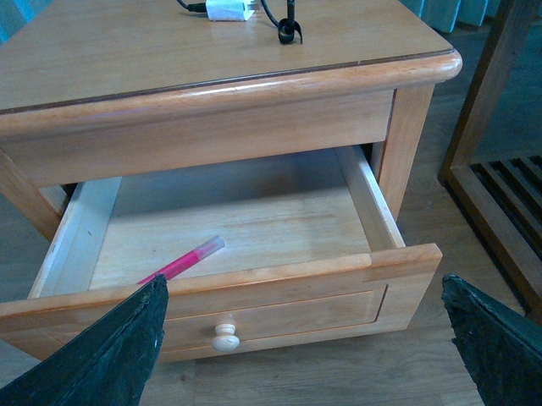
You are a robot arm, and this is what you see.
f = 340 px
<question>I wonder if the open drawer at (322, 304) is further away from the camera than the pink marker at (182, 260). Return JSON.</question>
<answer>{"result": false}</answer>
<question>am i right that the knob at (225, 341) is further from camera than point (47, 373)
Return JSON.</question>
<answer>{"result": true}</answer>
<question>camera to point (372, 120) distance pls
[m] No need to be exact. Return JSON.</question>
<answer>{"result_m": 0.33}</answer>
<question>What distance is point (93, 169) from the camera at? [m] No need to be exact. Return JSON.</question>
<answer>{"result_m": 0.34}</answer>
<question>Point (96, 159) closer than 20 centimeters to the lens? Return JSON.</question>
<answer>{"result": false}</answer>
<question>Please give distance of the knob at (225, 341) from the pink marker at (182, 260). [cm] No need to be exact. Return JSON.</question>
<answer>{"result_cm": 13}</answer>
